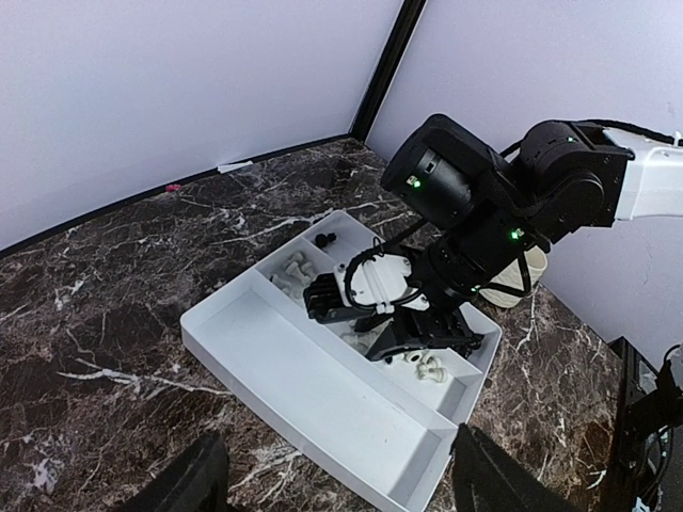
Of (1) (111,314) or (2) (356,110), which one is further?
(2) (356,110)

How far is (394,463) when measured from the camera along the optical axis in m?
0.299

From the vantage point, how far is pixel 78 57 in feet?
0.886

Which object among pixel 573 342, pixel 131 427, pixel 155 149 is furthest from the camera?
pixel 573 342

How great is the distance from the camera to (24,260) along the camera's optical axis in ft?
1.007

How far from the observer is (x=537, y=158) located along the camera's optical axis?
223 millimetres

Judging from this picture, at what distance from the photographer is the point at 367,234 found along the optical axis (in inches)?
18.55

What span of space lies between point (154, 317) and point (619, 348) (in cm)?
78.0

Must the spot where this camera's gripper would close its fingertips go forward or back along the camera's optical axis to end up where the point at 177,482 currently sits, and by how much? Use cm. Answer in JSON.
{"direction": "back", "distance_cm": 2.8}

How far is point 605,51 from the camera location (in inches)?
16.70

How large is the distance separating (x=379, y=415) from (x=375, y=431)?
18mm

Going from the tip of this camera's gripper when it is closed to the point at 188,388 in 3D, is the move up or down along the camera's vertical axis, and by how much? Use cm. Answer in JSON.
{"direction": "down", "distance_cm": 6.2}

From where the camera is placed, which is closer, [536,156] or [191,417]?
[536,156]

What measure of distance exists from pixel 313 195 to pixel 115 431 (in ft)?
1.353

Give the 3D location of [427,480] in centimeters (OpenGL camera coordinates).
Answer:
(8.7, -20.4, -28.5)

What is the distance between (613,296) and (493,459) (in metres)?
0.712

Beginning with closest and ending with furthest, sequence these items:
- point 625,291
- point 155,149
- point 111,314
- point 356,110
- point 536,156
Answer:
point 536,156 < point 111,314 < point 155,149 < point 625,291 < point 356,110

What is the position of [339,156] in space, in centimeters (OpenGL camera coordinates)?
(1.4, 18.6, -65.9)

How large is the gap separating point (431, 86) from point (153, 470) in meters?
0.749

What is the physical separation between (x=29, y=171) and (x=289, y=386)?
0.366m

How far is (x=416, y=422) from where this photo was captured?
335 millimetres

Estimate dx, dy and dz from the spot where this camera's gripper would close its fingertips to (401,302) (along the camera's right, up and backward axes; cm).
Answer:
(5.1, 2.0, -18.3)

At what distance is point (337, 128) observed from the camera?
743mm

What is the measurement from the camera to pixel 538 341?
0.481 m

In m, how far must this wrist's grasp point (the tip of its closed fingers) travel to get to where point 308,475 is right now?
0.224

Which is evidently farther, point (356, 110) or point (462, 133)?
point (356, 110)

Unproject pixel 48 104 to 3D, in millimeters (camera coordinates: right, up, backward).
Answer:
(-293, 158, -276)
